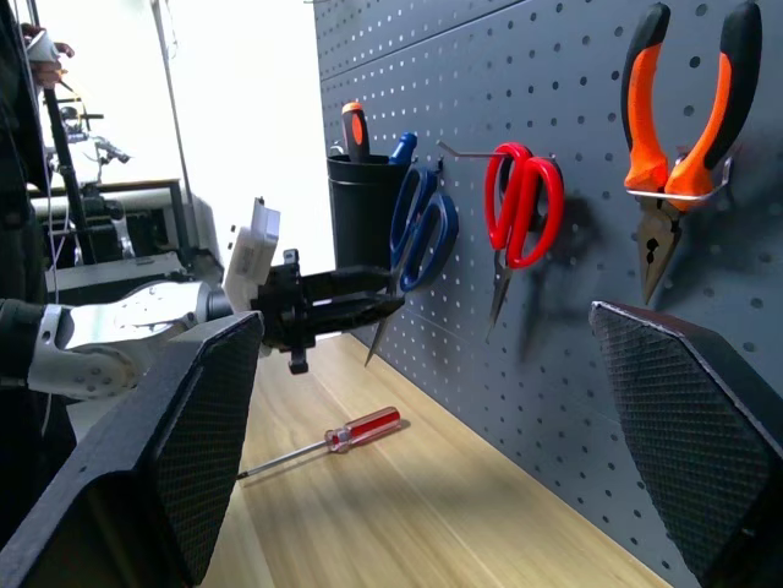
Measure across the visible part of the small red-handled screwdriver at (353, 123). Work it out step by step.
Physical size: about 5.7 cm
Edge pixels: (351, 103), (359, 161)
Apparent size = sqrt((359 - 351)^2 + (161 - 103)^2) = 59 px
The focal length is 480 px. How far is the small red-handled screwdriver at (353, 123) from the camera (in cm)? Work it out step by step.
Depth = focal length * physical size / apparent size = 480 * 5.7 / 59 = 46.4 cm
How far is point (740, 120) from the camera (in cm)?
20.7
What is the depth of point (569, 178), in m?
0.328
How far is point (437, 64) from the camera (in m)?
0.442
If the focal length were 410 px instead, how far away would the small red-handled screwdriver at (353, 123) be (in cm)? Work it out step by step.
Depth = focal length * physical size / apparent size = 410 * 5.7 / 59 = 39.6 cm
